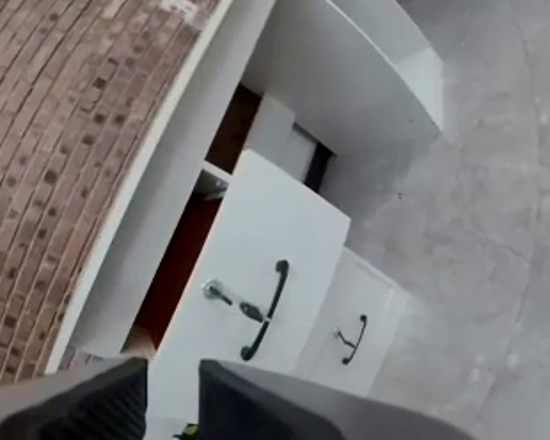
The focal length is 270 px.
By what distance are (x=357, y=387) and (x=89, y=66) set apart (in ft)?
4.309

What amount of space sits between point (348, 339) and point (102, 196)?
855 millimetres

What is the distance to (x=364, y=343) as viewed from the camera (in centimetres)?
65.3

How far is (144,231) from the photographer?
33.8 cm

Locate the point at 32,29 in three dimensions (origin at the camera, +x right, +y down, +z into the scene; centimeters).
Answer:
(-79.9, -73.8, 57.9)

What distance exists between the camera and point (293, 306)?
33.3cm

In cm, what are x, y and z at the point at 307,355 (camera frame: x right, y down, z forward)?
(7.8, 26.9, 52.9)

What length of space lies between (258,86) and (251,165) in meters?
0.793

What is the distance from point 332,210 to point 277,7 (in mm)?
600

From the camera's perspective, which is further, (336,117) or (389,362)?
(336,117)

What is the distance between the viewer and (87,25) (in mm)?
702

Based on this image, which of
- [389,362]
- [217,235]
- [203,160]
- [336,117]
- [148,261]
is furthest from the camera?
[336,117]

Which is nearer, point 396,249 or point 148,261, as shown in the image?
point 148,261

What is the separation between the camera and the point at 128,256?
324 millimetres

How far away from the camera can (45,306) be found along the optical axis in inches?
26.17

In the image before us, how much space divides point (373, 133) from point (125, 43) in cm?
99.0

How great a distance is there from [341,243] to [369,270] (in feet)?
0.990

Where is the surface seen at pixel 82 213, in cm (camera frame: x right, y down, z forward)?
(-63.8, -2.5, 74.0)

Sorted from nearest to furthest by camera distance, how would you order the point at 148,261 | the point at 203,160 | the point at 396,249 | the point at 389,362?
1. the point at 148,261
2. the point at 203,160
3. the point at 389,362
4. the point at 396,249

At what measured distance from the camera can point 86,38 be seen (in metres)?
0.704

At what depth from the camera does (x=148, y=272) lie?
1.113 ft

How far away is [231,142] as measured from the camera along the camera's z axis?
1.004m

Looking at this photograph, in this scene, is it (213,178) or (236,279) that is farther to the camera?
(213,178)
